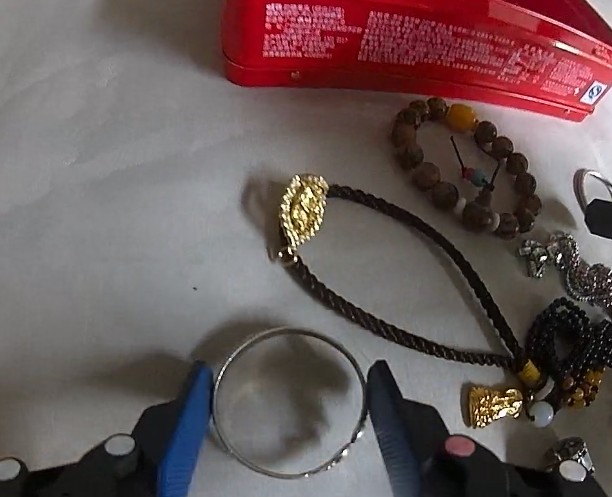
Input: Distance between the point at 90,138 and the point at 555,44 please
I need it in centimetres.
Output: about 24.0cm
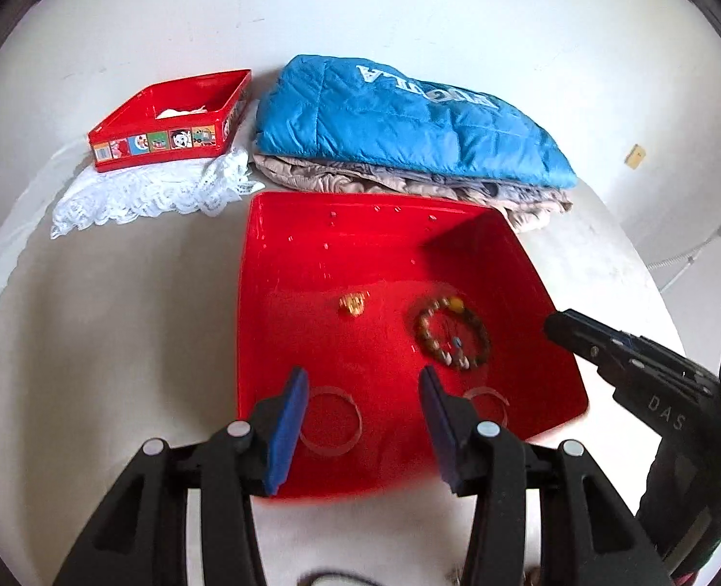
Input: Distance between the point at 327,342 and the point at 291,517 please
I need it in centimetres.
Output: about 14.3cm
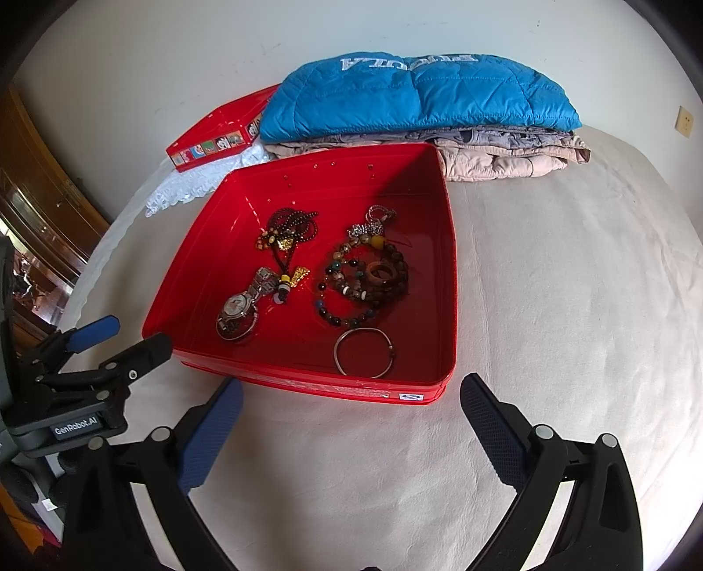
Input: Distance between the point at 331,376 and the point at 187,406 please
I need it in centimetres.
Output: about 18.2cm
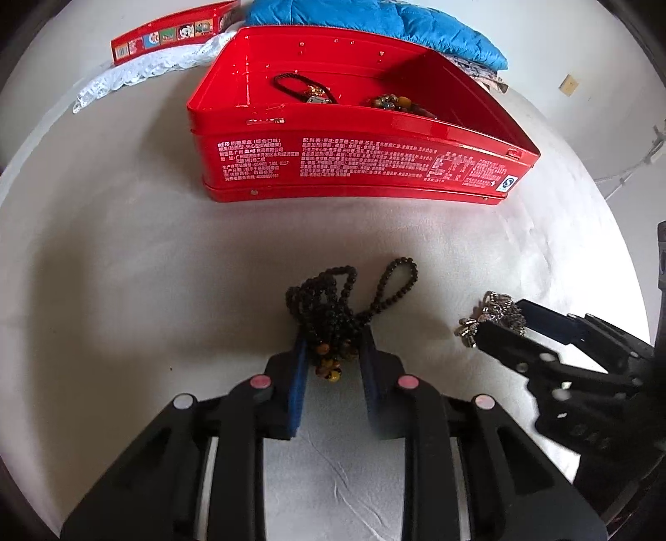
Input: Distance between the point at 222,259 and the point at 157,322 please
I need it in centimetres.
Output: about 5.2cm
